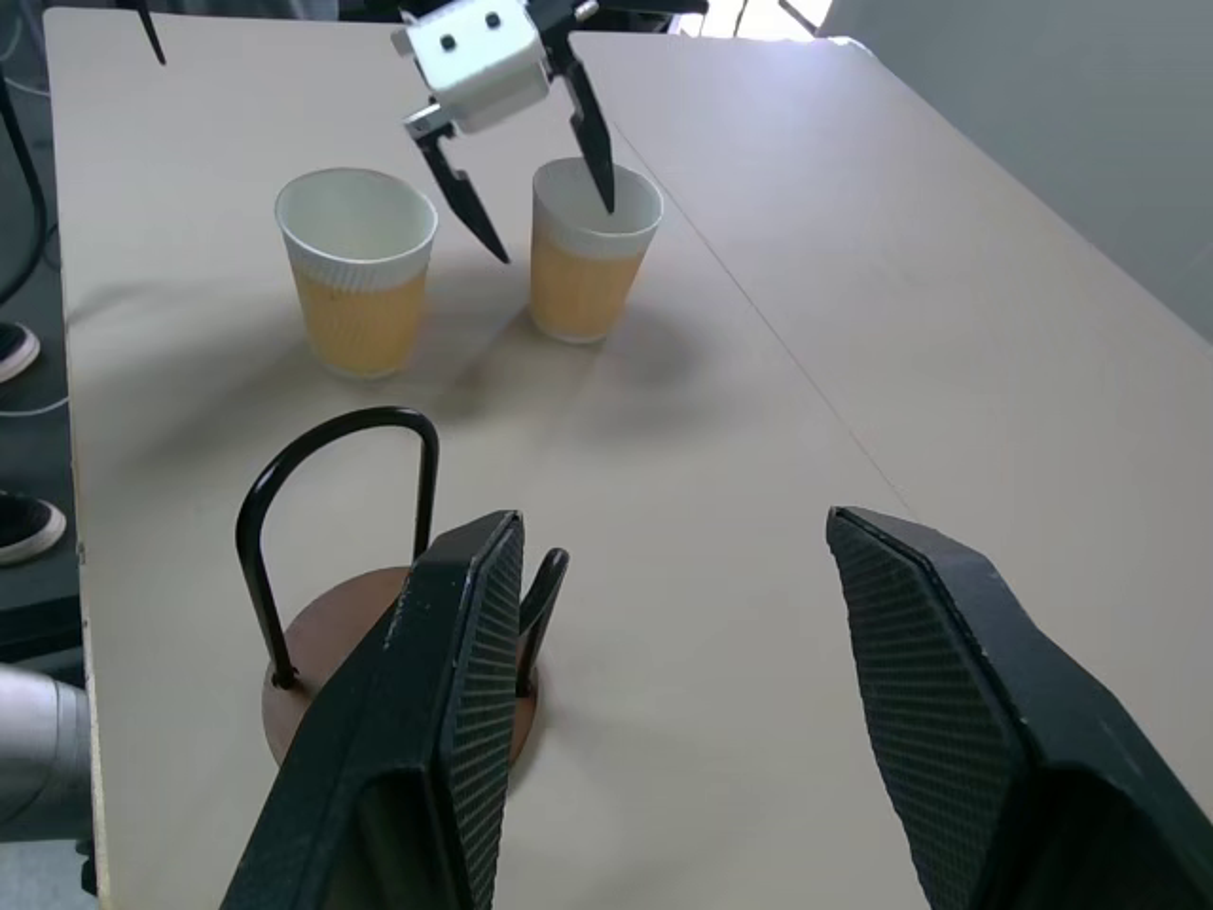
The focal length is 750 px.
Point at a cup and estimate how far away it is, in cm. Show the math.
Position in the image: (355, 226)
Edges: (343, 170), (398, 369)
Apparent size = √((398 − 343)² + (369 − 170)²) = 206 px
Physical size ≈ 10.0 cm
Depth = focal length × physical size / apparent size = 750 × 10.0 / 206 = 36.4 cm
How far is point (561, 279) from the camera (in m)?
0.41
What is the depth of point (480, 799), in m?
0.07
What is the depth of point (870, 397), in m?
0.47
